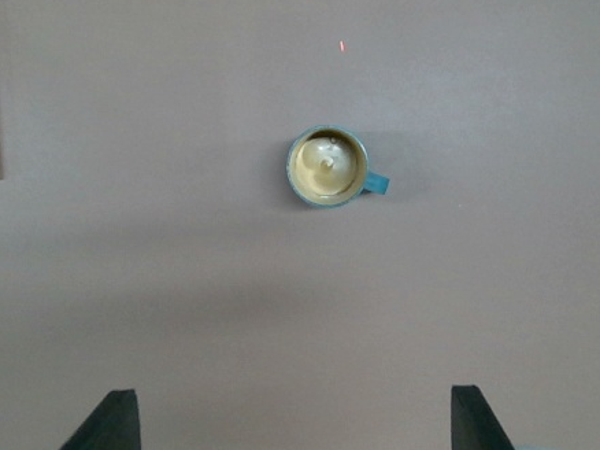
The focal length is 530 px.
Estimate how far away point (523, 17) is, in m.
0.608
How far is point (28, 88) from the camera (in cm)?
60.9
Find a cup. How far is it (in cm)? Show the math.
Location: (329, 161)
Edges: (288, 176), (368, 155)
Apparent size = √((368 - 288)² + (176 - 155)²) = 83 px
Real size ≈ 9.1 cm
Depth = focal length × real size / apparent size = 530 × 9.1 / 83 = 58.1 cm
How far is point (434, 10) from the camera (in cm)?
60.7
